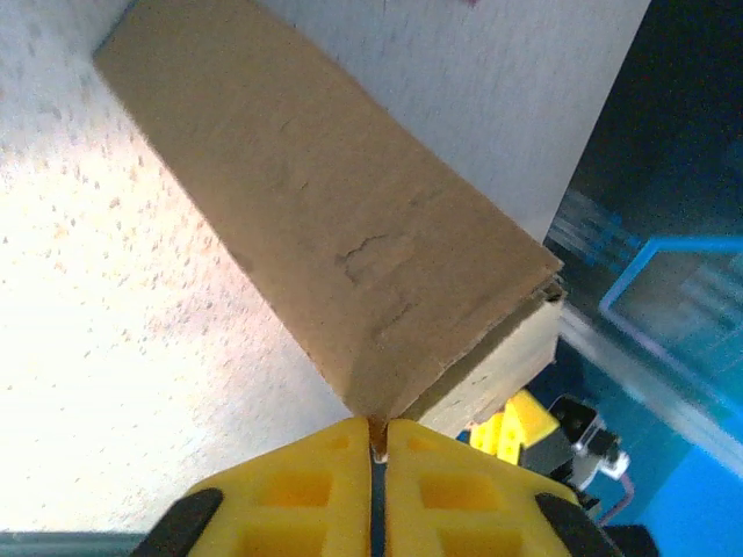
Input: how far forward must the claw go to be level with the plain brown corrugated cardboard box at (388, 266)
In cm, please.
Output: 2.1
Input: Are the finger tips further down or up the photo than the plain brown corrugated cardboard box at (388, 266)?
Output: down
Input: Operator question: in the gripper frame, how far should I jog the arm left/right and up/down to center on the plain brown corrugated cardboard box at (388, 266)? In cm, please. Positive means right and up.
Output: [0.2, 3.1]
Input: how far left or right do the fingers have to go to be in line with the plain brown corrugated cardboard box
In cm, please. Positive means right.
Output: 0.2
